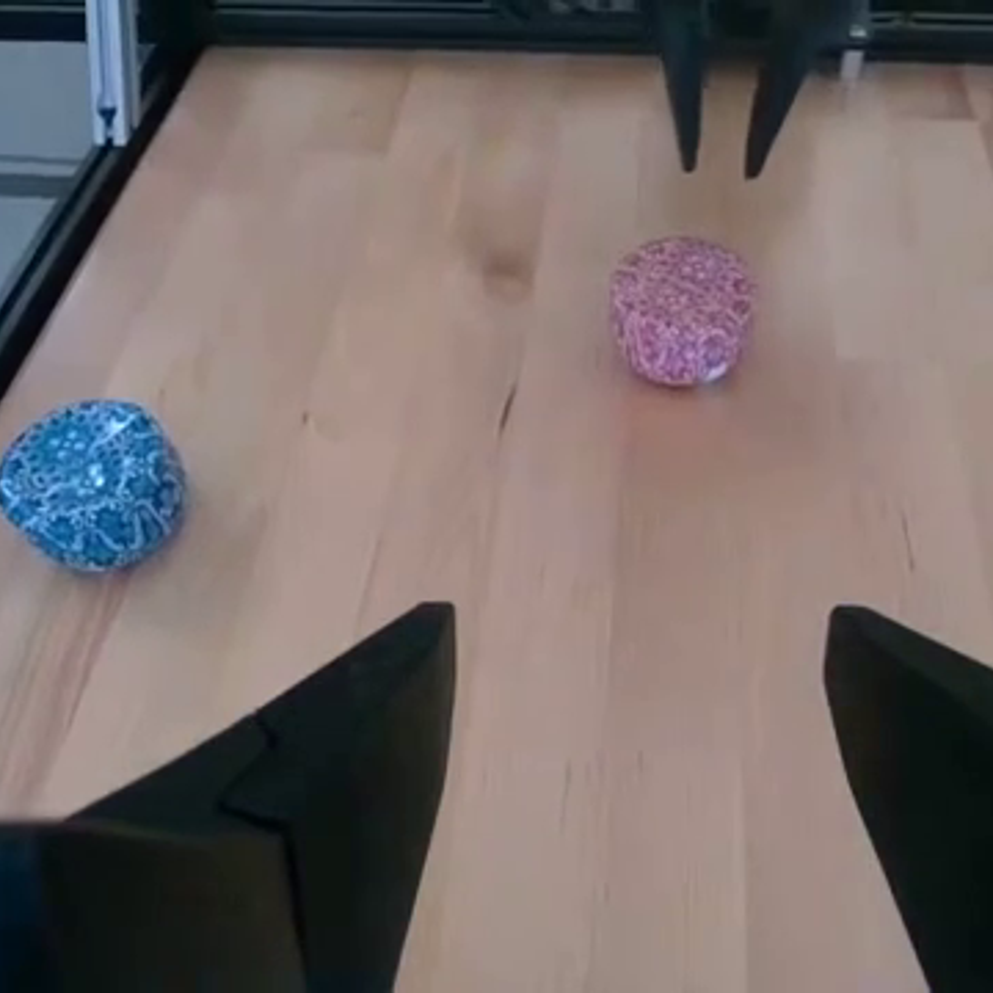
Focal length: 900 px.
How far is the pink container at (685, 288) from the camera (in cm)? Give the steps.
Real span ≈ 6.6 cm
Opposite edges: (681, 238), (681, 384)
Span in the image = 384 − 238 = 146 px
Depth = focal length × real span / span in the image = 900 × 6.6 / 146 = 40.7 cm
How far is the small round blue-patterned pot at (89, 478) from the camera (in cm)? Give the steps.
Real span ≈ 6.6 cm
Opposite edges: (35, 422), (158, 545)
Span in the image = √((158 − 35)² + (545 − 422)²) = 174 px
Depth = focal length × real span / span in the image = 900 × 6.6 / 174 = 34.1 cm
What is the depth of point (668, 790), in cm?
29.6
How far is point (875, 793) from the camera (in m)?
0.09
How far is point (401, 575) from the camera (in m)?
0.34
